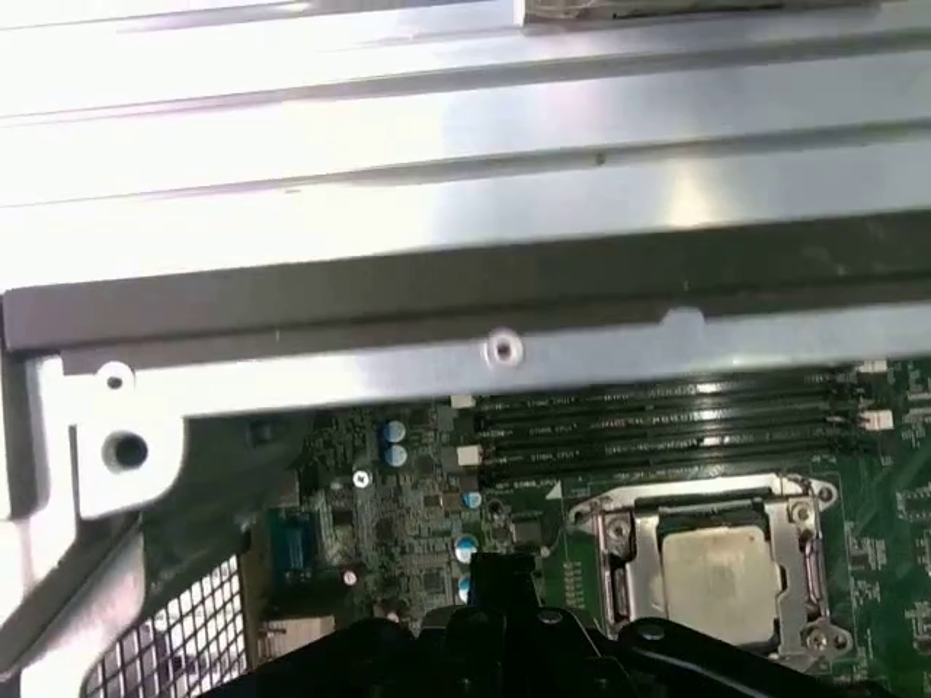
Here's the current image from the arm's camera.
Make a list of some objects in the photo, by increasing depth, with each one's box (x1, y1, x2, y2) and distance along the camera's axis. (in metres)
silver cpu processor: [569, 474, 852, 670], 0.211 m
green computer motherboard: [268, 359, 931, 697], 0.212 m

